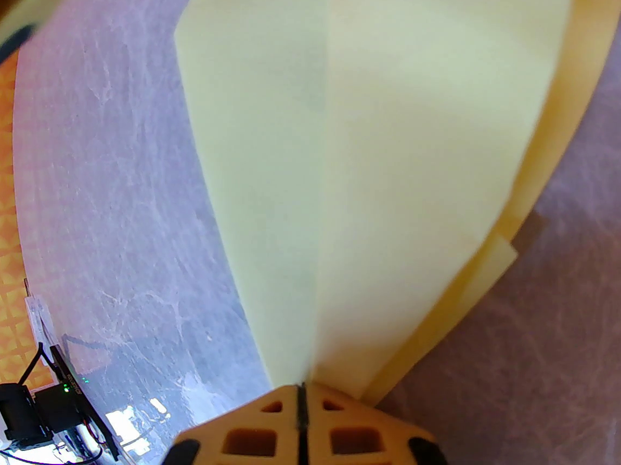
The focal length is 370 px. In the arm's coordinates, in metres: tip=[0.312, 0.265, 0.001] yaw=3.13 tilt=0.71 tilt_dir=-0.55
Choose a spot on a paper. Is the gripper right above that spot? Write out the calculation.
Paper: at (379, 126)
Spot straight below the gripper: (305, 386)
Error right in the picture ≈ 0.020 m
Error up in the picture ≈ 0.066 m
Picture right, in the arm's axes = (cos(yaw), sin(yaw)) = (cos(3.13), sin(3.13)) = (-1.000, 0.012)
Picture up, in the arm's axes = (-sin(yaw), cos(yaw)) = (-0.012, -1.000)
Move = error right × picture right + error up × picture up = 0.020 × (-1.000, 0.012) + 0.066 × (-0.012, -1.000) = (-0.021, -0.066) m
Goal = tip + move = (0.312, 0.265) + (-0.021, -0.066) = (0.291, 0.199) m
Distance to move = √((-0.021)² + (-0.066)²) = 0.069 m
Lined up (within 0.02 m)? 0.069 ≥ 0.02, so no
